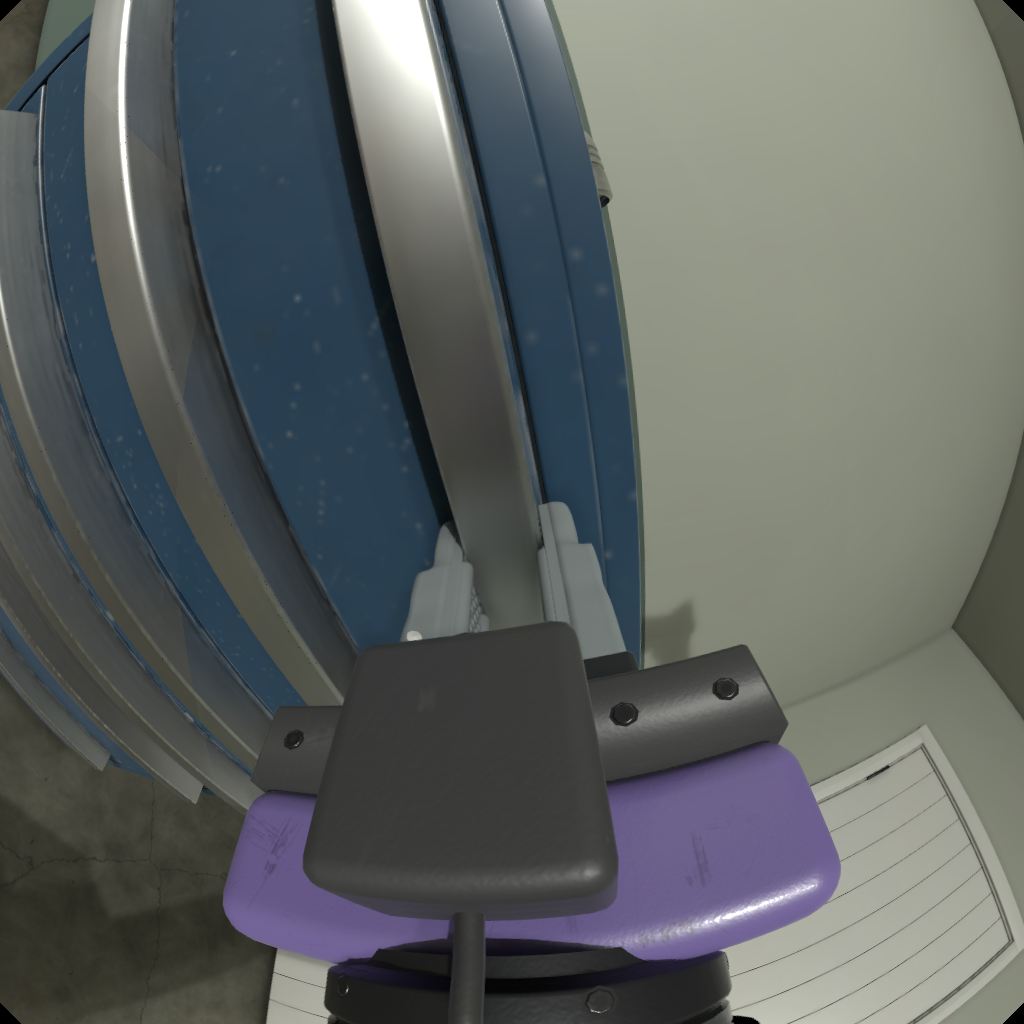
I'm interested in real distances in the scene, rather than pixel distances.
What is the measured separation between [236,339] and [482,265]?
0.324 feet

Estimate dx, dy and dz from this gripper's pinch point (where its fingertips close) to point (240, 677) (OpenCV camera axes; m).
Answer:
(-0.182, 0.100, 0.075)

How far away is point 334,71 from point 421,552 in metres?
0.189

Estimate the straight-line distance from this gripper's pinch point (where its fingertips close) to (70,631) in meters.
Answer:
0.314

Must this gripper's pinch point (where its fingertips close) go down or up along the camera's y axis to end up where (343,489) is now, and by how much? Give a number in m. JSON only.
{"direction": "up", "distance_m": 0.020}

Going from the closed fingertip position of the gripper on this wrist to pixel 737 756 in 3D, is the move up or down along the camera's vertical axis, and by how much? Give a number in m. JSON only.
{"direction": "down", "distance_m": 0.025}

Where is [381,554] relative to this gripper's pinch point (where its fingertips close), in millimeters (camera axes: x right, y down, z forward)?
(-53, 6, 13)

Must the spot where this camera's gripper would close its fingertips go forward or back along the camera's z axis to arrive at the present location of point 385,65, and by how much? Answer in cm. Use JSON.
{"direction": "back", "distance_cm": 9.7}

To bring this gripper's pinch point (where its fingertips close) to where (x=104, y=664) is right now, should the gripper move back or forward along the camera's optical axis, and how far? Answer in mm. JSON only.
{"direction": "forward", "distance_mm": 39}

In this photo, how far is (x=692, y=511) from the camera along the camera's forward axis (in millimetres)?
712

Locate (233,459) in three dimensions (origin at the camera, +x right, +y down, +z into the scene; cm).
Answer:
(-10.6, -2.0, 13.8)

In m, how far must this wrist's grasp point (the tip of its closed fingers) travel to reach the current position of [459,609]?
0.052

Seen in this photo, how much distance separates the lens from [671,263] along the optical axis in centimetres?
51.0

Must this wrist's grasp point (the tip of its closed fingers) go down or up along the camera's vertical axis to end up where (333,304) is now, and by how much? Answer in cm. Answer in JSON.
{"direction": "up", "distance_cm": 8.0}

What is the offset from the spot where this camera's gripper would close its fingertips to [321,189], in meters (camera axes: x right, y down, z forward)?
(-0.061, -0.117, -0.056)

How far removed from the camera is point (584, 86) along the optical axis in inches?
14.78

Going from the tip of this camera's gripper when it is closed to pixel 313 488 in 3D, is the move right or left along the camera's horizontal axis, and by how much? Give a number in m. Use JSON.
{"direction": "left", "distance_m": 0.077}

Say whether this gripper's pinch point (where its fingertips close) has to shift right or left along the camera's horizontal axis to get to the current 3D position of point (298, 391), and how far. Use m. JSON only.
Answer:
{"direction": "left", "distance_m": 0.076}

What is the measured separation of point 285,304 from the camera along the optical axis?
120mm

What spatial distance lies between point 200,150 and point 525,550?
0.627 ft
